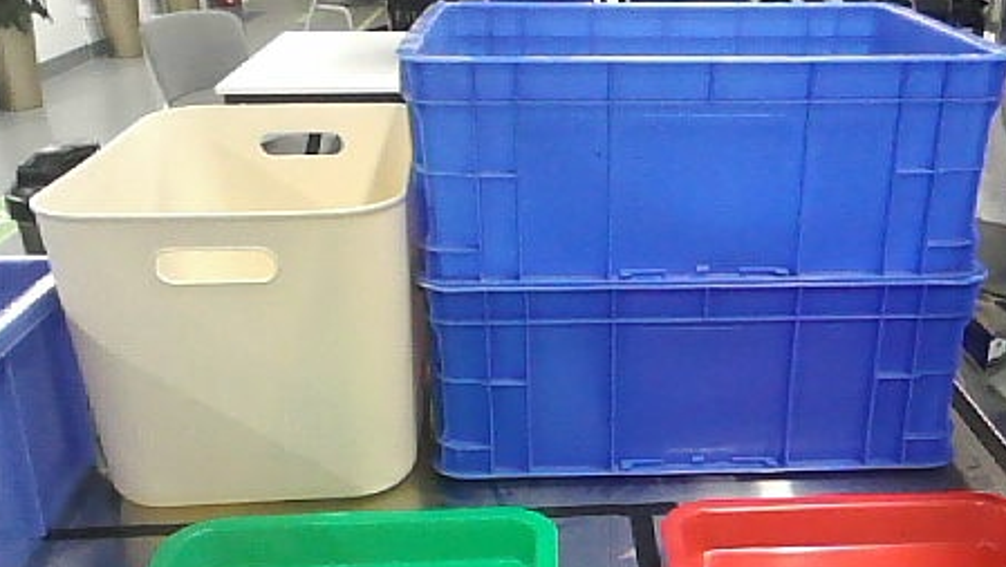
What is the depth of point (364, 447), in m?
0.816
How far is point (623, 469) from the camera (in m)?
0.869
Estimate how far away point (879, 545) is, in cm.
78.2
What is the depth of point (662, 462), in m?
0.872
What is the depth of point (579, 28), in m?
1.017
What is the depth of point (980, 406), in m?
0.949
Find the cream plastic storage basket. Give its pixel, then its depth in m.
(238, 296), 0.753 m
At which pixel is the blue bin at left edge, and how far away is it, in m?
(5, 458), 0.726 m
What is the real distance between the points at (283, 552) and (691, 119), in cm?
41.1
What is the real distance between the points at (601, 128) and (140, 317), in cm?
34.3
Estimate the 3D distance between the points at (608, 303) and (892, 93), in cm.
24.8
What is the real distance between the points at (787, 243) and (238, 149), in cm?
57.3
